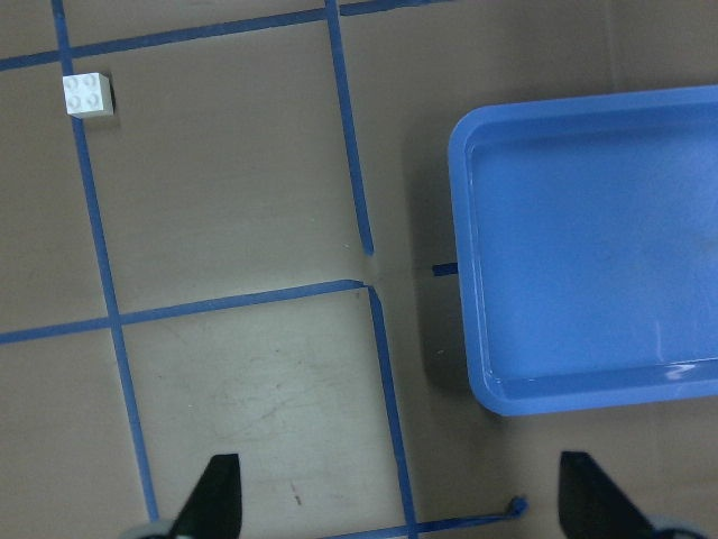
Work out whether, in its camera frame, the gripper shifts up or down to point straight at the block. Up.
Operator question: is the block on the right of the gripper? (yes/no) No.
